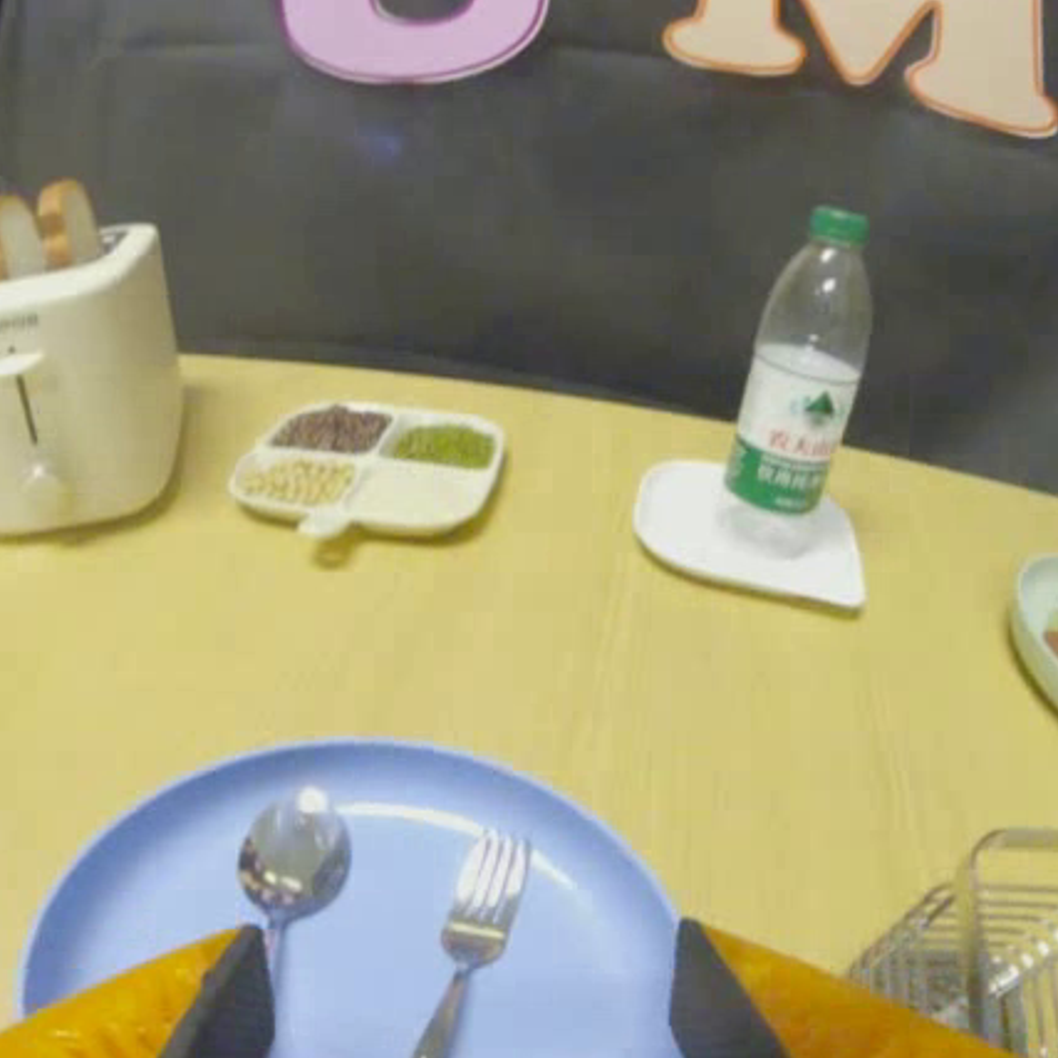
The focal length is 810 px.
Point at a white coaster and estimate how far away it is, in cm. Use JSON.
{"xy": [709, 556], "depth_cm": 44.4}
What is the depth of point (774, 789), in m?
0.318
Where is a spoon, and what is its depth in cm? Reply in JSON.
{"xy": [288, 870], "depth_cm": 26.2}
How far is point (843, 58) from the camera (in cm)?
41.7
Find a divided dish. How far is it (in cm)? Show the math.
Location: (372, 464)
Edge pixels: (234, 466), (501, 472)
Span in pixels = √((501 − 234)² + (472 − 466)²) = 267 px
Physical span ≈ 16.6 cm
Distance from the camera = focal length × physical span ÷ span in pixels = 810 × 16.6 ÷ 267 = 50.4 cm
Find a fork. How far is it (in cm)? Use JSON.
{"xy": [429, 1054], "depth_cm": 21.3}
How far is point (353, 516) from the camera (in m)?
0.435
